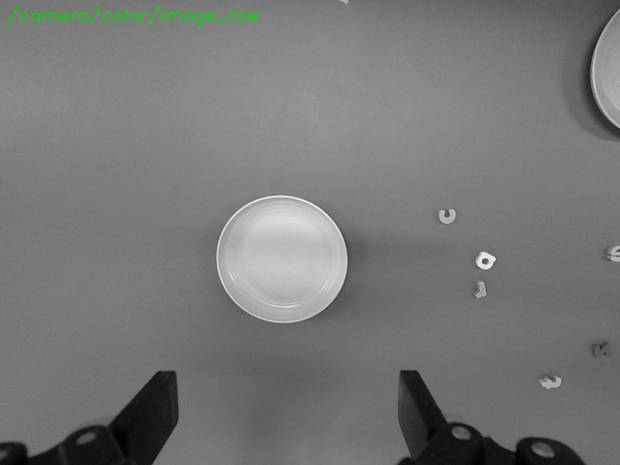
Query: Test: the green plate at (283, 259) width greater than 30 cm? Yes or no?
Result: No.
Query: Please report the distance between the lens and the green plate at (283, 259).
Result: 58.5 cm.
